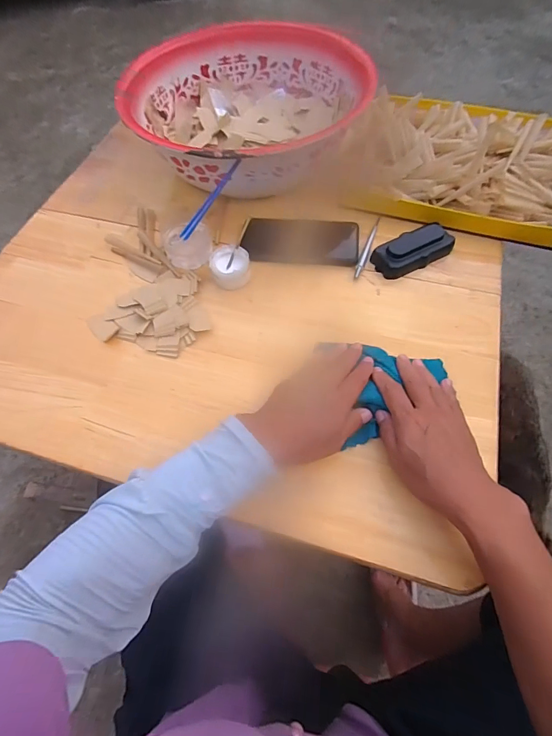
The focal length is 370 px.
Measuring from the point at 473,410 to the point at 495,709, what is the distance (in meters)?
0.328

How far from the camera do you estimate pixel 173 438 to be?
385mm

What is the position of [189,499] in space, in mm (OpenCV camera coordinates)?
(-67, 102, 285)

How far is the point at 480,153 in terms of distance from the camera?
1.605 ft

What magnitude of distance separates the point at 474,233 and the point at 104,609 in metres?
0.575

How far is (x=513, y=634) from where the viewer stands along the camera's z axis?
27.4 centimetres

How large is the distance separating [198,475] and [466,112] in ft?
2.187

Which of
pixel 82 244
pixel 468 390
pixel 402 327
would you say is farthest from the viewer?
pixel 82 244

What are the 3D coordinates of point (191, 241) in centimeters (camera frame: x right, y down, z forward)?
(-11.4, -16.8, 49.1)

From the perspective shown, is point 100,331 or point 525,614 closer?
point 525,614

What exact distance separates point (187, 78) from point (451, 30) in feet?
6.627

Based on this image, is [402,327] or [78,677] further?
[402,327]

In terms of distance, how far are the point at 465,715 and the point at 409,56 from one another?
7.541 ft

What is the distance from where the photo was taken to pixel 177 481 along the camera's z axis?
0.951ft

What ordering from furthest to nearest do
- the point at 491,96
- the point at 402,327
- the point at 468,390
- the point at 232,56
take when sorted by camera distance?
the point at 491,96 → the point at 232,56 → the point at 402,327 → the point at 468,390

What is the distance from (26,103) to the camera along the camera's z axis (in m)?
1.647

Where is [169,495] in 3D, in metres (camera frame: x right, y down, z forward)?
(-0.082, 0.099, 0.284)

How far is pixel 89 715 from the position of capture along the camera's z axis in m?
0.717

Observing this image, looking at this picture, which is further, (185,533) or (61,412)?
(61,412)

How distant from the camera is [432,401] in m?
0.359

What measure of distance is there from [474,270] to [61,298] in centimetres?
54.2

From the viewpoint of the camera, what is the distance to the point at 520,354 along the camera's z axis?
3.388ft

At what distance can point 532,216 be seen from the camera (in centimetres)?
48.2
